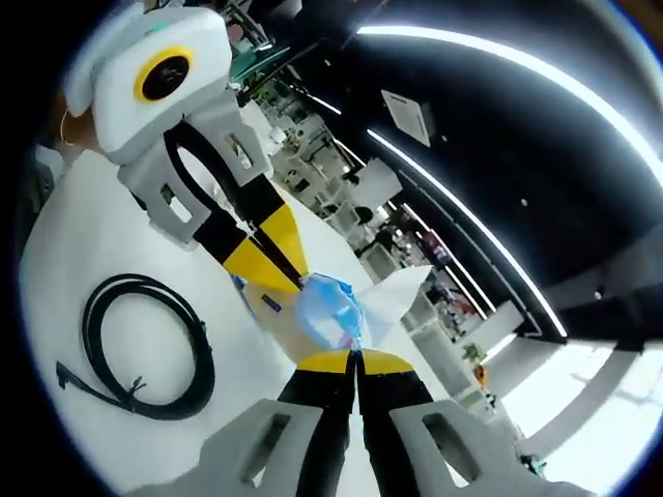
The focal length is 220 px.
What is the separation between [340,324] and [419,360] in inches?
33.00

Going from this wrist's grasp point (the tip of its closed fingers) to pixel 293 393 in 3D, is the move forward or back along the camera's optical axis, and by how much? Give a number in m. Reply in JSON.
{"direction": "back", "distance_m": 0.059}

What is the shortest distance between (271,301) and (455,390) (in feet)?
3.716

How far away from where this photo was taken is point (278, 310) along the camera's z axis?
14.2 centimetres

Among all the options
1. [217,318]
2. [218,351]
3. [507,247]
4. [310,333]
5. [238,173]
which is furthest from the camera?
[507,247]

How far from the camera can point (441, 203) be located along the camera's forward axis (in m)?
4.688

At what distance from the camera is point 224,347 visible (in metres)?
0.195

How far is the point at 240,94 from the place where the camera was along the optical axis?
681 mm

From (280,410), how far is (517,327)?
578.2 centimetres

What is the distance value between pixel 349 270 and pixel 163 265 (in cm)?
73.2

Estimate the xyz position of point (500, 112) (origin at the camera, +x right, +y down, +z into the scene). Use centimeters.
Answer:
(185.1, -173.3, 183.0)

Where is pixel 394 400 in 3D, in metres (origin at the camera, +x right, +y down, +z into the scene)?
(0.016, 0.054, 0.067)

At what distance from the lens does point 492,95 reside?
1.723 m

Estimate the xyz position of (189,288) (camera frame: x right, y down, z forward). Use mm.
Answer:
(-187, 41, 202)

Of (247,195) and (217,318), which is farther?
(217,318)

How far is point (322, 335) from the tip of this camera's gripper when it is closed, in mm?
30

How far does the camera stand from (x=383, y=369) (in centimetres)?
8.9

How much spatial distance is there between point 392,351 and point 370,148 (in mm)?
5272

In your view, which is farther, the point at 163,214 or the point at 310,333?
the point at 310,333

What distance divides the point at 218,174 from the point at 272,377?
0.227 m

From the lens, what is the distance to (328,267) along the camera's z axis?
2.268 ft

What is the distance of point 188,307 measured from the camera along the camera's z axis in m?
0.172

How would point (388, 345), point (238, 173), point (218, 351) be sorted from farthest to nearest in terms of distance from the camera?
point (388, 345)
point (218, 351)
point (238, 173)

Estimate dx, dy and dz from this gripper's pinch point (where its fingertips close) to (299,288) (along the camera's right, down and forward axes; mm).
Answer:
(-44, -32, 10)

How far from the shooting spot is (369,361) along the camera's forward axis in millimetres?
97

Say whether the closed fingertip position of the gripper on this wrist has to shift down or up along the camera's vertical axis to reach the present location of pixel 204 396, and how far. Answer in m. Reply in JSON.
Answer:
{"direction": "down", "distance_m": 0.064}

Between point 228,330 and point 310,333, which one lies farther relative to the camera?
point 228,330
